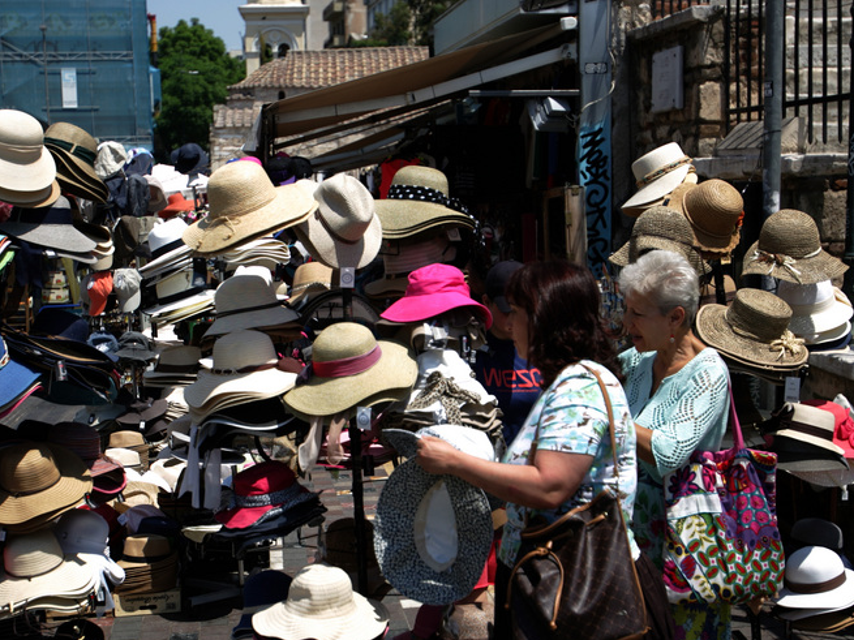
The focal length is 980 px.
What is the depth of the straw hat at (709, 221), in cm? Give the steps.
Edges: (715, 178), (715, 253)
Physical size ~ 35.4 cm
Size in pixels = 253 - 178 = 75 px
Distance from the camera = focal length * physical size / size in pixels = 980 * 35.4 / 75 = 462.6 cm
